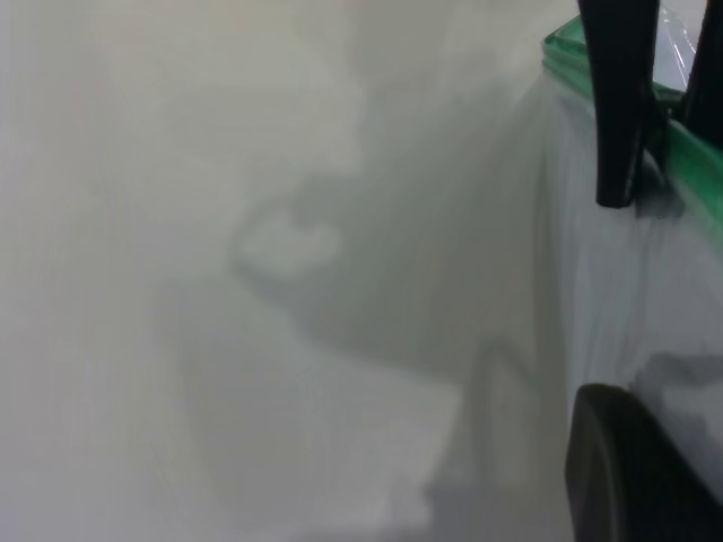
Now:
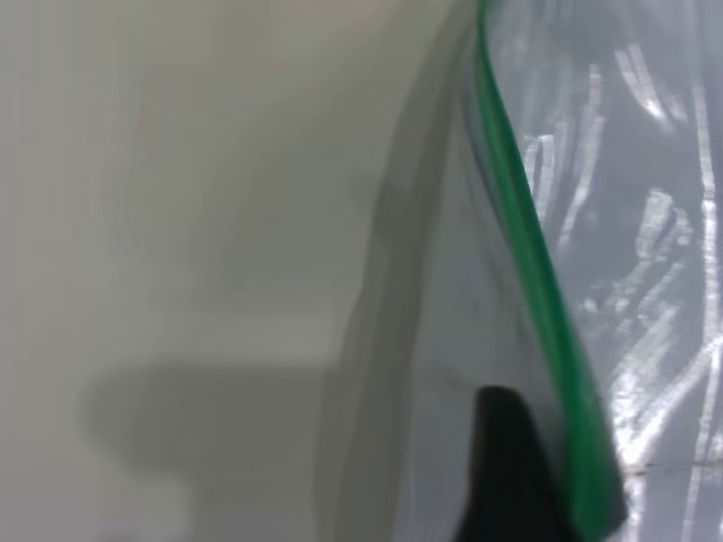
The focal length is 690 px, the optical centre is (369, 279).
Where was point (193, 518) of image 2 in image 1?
out of view
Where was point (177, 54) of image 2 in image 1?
[221, 350]
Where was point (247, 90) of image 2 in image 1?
[284, 357]
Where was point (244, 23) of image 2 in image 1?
[265, 303]
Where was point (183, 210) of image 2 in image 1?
[261, 481]
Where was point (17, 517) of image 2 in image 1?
out of view
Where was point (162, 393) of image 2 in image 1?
out of view
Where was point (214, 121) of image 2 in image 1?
[264, 394]
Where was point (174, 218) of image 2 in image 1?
[256, 491]
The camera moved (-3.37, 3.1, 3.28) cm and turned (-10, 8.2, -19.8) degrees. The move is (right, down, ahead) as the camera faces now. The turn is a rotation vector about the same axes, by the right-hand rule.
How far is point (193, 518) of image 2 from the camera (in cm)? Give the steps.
Same point in image 1: out of view, so can't triangulate
Estimated depth: about 22.2 cm
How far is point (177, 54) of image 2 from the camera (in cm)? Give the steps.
Same point in image 1: (221, 350)
Lens distortion: small
Without the rotation = (221, 350) rotated by (10, -8.2, 19.8) degrees = (119, 157)
Disparity in y = 157 - 54 = 103 px
Pixels from centre = 157 - 279 = -122 px
Depth = (focal length * move down - pixels from centre * move ahead) / disparity = (690 * 3.1 - (-122) * 3.28) / 103 = (2139 - (-400.16)) / 103 = 2539.16 / 103 = 24.7 cm
